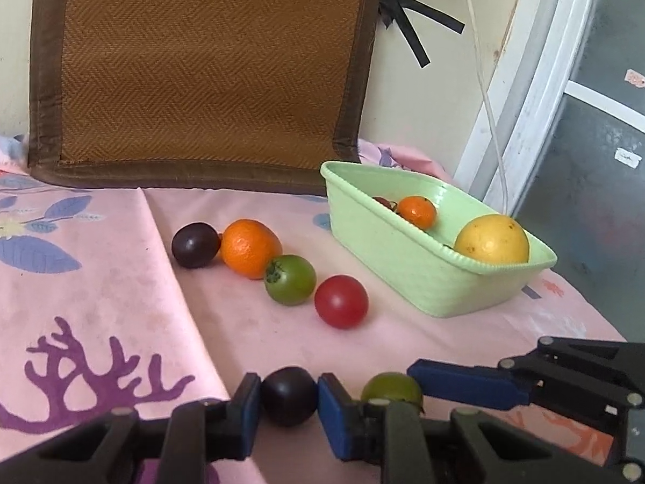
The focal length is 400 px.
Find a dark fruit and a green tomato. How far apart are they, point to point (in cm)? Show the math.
Dark fruit: at (195, 244), depth ≈ 22.7 cm
Green tomato: at (291, 279), depth ≈ 21.8 cm
Difference across the image ≈ 5.9 cm
Depth difference = 22.7 - 21.8 = 0.9 cm
Straight-line distance = sqrt(difference across the image^2 + depth difference^2) = sqrt(5.9^2 + 0.9^2) = 6.0 cm
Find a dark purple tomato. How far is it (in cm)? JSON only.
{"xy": [289, 394], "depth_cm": 14.2}
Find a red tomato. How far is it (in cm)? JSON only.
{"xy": [342, 301], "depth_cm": 21.2}
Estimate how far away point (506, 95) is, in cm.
52.7
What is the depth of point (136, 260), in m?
0.229
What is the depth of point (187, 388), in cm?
16.2
